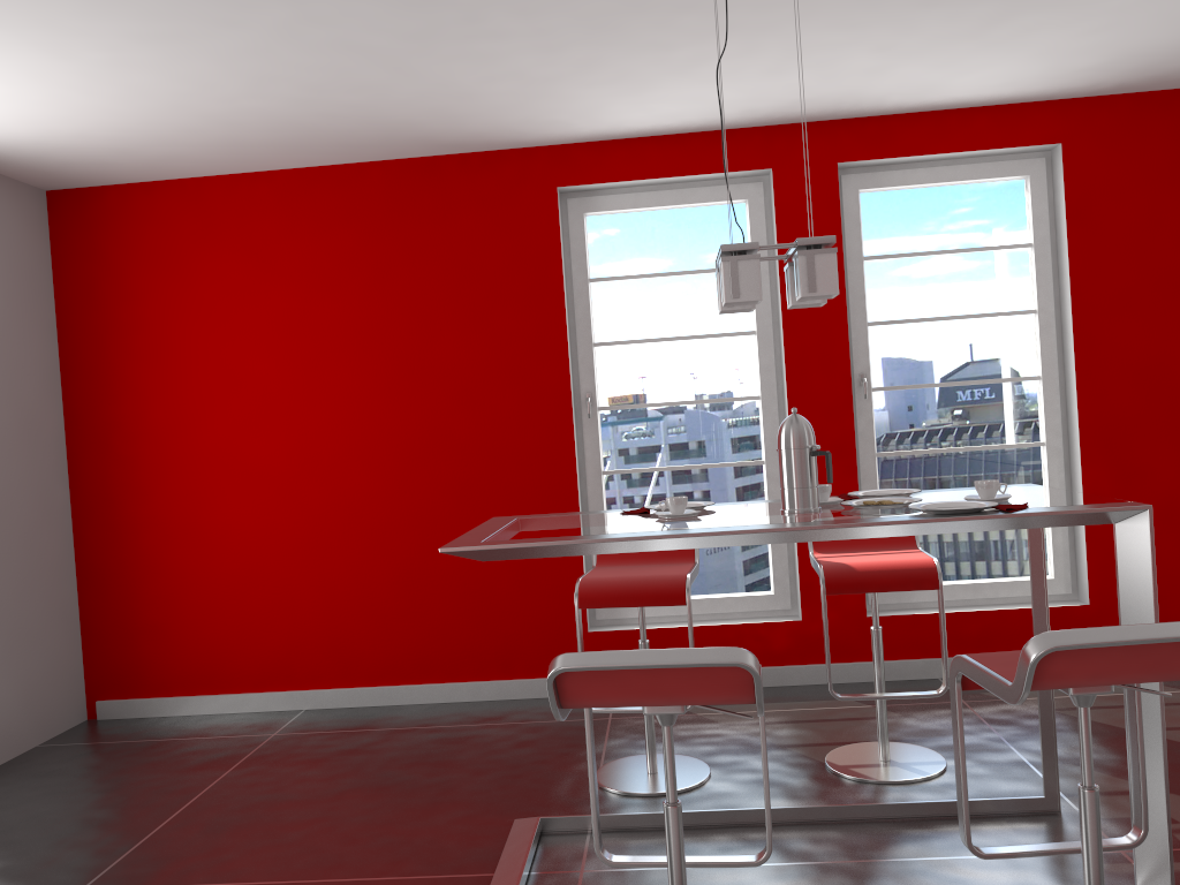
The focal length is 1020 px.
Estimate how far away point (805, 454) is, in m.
2.765
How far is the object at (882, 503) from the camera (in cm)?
279.7
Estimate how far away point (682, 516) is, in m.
2.902
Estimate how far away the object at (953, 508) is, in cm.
256.0
